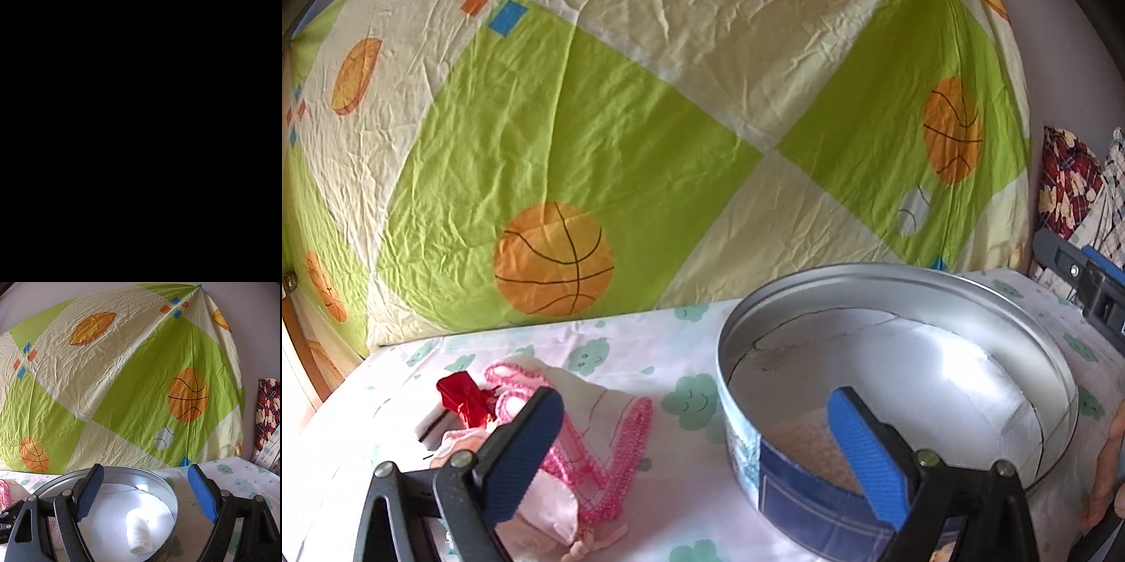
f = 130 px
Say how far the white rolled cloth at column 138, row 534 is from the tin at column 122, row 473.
0.174 m
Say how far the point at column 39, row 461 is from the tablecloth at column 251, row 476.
0.678 m
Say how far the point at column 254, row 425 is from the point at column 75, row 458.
0.716 m
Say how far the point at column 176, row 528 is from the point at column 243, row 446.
0.448 m
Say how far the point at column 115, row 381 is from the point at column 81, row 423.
0.153 m
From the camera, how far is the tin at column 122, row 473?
0.299 m
